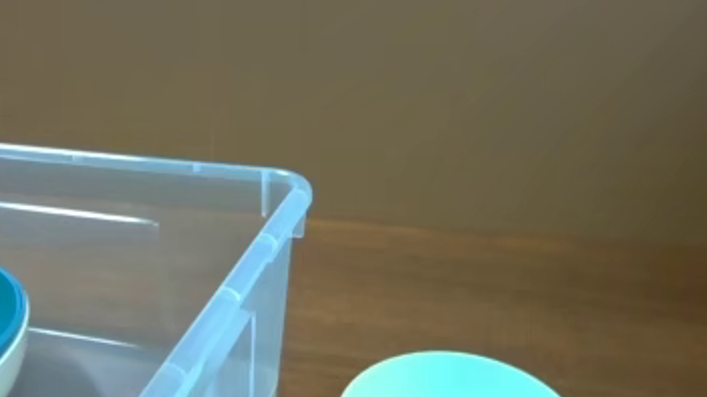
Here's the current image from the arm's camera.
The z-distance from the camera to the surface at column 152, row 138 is 62.9 cm.
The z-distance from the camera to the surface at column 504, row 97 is 58.5 cm.
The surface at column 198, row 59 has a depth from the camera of 59.5 cm.
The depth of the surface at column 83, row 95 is 61.8 cm.
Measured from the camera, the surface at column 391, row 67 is 58.3 cm away.
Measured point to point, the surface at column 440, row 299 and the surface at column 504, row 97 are 19.2 cm apart.
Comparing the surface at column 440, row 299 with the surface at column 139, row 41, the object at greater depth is the surface at column 139, row 41.
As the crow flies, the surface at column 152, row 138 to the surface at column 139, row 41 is 9.2 cm.
